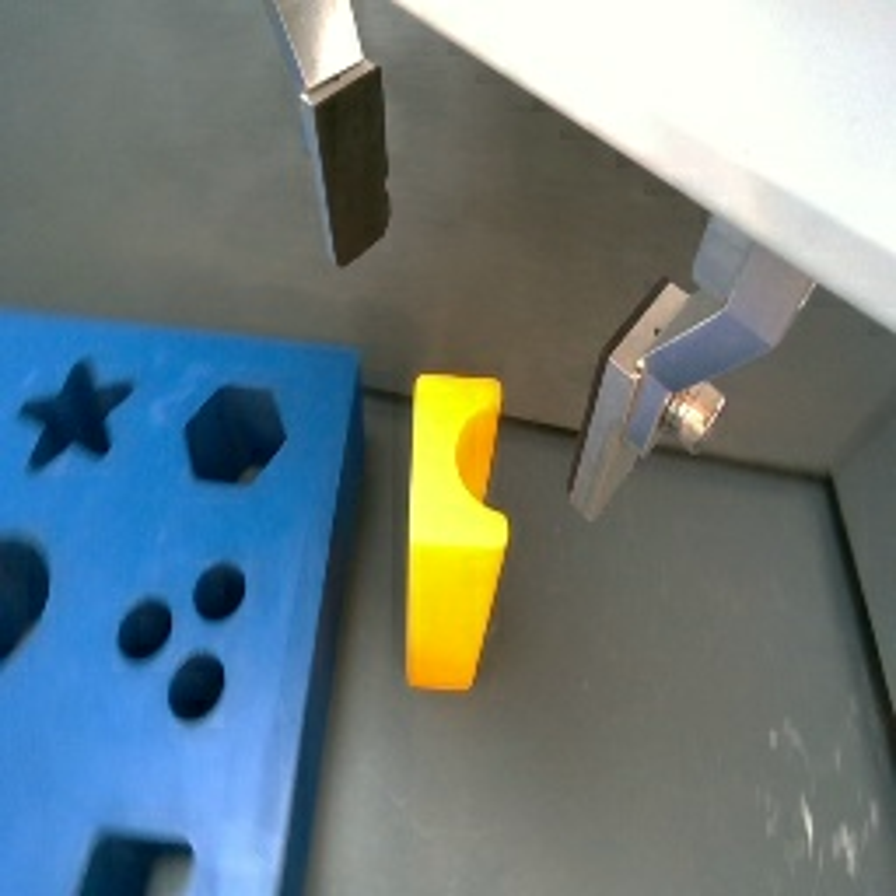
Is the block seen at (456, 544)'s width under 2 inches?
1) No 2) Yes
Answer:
2
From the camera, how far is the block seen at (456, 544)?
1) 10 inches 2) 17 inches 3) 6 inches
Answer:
3
